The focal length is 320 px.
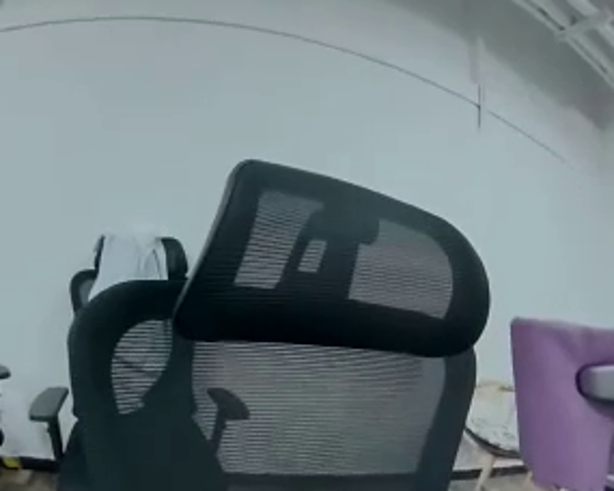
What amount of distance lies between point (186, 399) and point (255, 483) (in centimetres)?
11.7

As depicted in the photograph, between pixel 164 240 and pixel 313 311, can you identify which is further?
pixel 164 240

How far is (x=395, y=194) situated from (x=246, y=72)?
0.836m

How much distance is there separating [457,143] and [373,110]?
47.6 cm

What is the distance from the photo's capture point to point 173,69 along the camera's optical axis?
1.348 metres

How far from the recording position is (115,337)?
0.814 feet

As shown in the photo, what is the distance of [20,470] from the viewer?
2.925 feet

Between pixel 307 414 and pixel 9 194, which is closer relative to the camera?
pixel 307 414

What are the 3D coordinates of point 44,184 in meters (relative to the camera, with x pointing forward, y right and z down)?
(1.126, -1.030, -0.334)

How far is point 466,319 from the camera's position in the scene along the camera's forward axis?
0.384 meters

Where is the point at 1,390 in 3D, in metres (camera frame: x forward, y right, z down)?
(0.937, -1.333, 0.539)

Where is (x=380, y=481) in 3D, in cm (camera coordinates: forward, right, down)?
(33.0, 10.4, 27.1)

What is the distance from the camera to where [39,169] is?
3.696 ft

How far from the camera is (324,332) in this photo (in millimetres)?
342

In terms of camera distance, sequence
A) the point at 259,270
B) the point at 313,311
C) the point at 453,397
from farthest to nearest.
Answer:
the point at 453,397 → the point at 313,311 → the point at 259,270

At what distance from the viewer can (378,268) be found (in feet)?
1.217

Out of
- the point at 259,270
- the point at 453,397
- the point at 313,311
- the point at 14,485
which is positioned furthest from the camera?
the point at 14,485

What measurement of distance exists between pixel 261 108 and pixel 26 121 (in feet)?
3.255

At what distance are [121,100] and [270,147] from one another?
64.6 centimetres

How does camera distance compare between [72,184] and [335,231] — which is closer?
[335,231]

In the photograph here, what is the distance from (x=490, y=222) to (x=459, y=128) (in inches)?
19.69

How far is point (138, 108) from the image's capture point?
4.220ft

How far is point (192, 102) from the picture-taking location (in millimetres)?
1358
